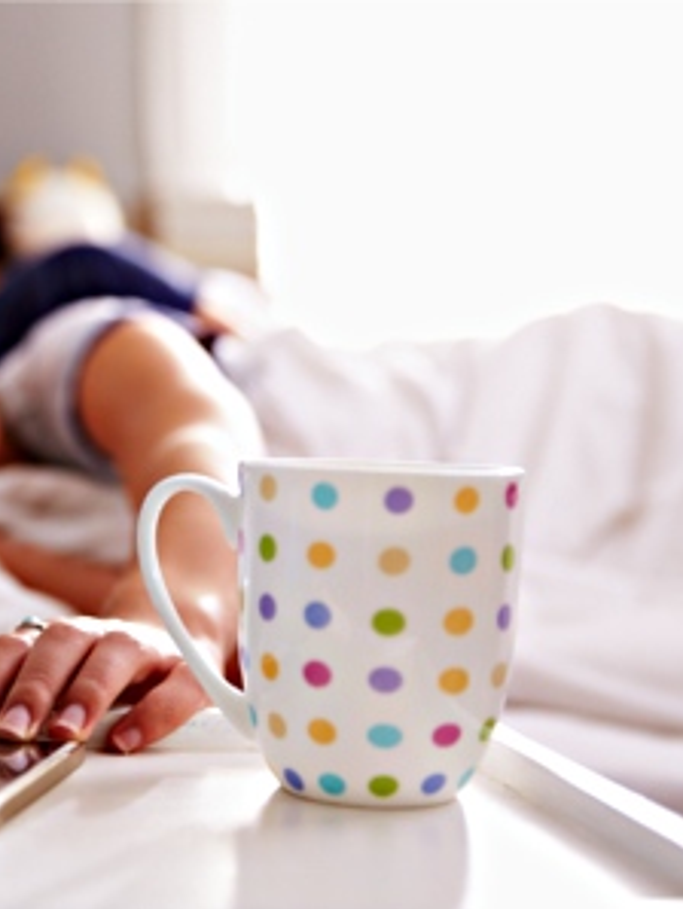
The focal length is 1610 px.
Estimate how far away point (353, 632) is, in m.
0.520
